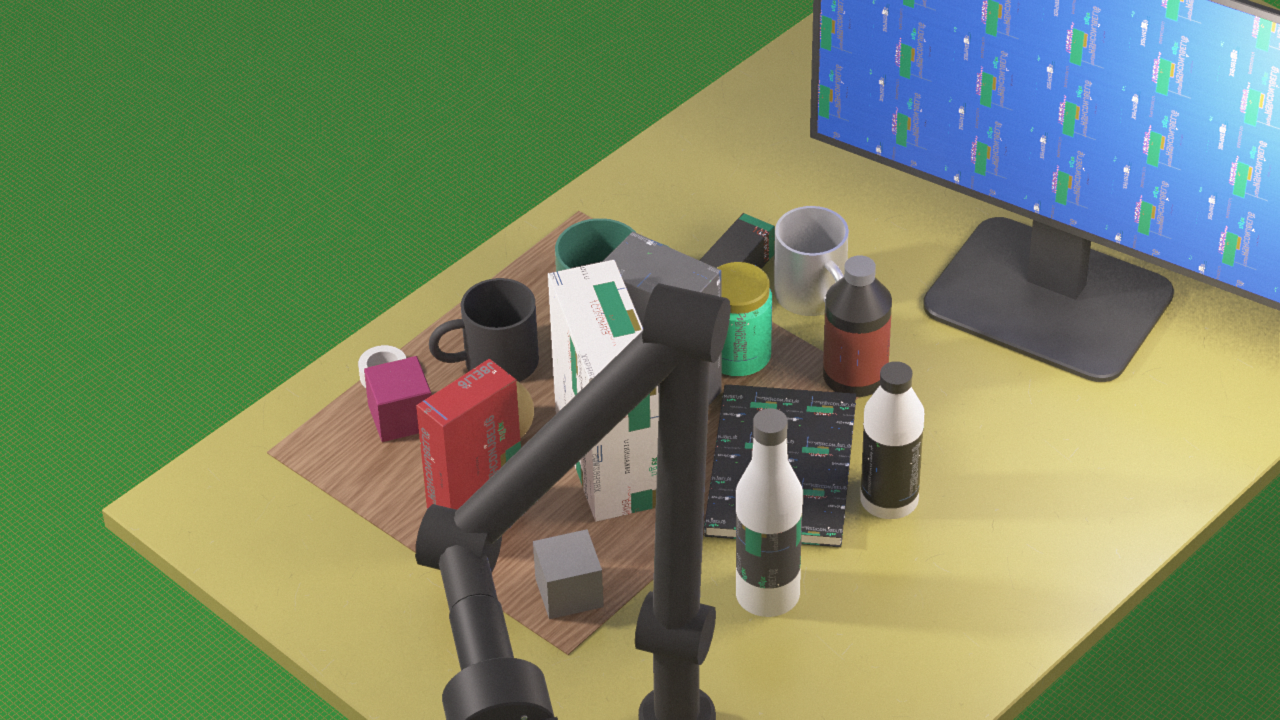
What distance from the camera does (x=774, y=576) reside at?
9.137 ft

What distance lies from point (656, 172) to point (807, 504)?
1.706 feet

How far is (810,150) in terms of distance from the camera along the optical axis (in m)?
3.290

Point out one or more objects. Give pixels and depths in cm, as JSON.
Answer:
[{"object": "bottle", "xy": [856, 329], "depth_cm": 295.6}]

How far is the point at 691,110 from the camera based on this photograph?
10.962 feet

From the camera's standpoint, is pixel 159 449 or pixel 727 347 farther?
pixel 159 449

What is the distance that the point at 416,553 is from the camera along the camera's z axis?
2497mm

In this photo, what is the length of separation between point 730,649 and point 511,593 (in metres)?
0.215

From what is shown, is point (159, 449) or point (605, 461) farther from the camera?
point (159, 449)

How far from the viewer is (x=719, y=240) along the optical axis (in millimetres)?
3126

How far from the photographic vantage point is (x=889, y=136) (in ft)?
10.112

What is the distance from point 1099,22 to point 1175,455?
0.435 metres

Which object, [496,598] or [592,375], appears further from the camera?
[592,375]

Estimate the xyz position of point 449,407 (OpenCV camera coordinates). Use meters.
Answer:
(-0.174, 0.043, 2.775)

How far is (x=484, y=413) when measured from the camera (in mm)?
2793

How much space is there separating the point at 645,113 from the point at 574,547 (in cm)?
201.6

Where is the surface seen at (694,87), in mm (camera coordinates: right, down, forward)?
(86, -429, 4796)

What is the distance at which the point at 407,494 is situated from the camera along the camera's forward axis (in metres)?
2.940
